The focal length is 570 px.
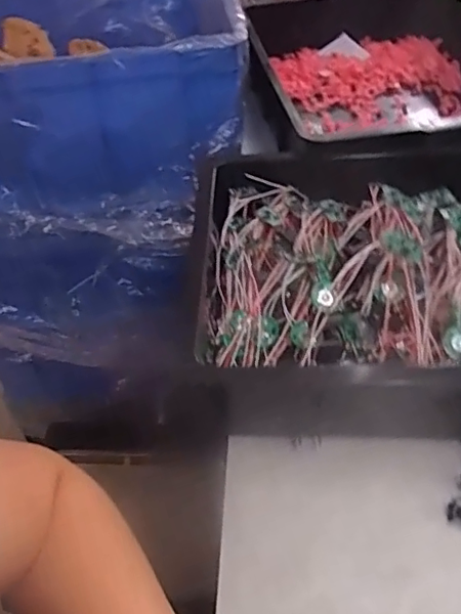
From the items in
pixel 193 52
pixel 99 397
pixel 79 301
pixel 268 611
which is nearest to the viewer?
pixel 268 611

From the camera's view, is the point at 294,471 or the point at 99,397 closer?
the point at 294,471

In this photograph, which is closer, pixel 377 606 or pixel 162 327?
pixel 377 606

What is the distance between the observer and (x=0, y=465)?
0.308m

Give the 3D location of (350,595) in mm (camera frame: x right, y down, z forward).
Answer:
(76, 185, 380)

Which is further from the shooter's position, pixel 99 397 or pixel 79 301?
pixel 99 397

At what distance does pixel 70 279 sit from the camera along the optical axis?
0.934 m

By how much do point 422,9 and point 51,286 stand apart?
29.70 inches

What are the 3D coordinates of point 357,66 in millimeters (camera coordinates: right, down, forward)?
(200, -385, 931)

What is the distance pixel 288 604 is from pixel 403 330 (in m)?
0.255

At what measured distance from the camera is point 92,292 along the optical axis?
947 mm

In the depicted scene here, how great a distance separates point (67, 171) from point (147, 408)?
0.469 metres

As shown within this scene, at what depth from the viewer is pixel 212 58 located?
28.95 inches

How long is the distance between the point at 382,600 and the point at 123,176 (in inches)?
25.80

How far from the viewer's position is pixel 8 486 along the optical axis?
0.302 metres

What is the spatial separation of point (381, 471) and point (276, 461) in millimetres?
78

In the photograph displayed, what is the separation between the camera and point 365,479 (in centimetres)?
43.6

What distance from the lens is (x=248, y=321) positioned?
52.4 cm

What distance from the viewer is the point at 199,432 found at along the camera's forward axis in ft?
3.460

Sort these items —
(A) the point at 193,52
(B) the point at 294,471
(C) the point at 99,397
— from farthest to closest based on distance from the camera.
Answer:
1. (C) the point at 99,397
2. (A) the point at 193,52
3. (B) the point at 294,471

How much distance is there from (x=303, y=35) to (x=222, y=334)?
26.12 inches

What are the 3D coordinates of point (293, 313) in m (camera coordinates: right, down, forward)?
(0.056, 0.006, 0.529)

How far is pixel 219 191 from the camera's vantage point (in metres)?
0.611
